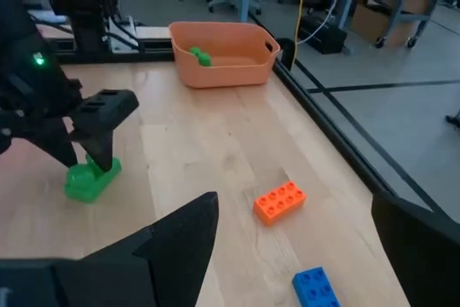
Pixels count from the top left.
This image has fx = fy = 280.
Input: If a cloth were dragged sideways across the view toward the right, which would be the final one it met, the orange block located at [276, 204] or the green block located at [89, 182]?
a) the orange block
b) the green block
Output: a) the orange block
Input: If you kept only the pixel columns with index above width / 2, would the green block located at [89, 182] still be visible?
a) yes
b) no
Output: b) no
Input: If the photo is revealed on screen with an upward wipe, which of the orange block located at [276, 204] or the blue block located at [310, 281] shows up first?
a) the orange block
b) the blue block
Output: b) the blue block
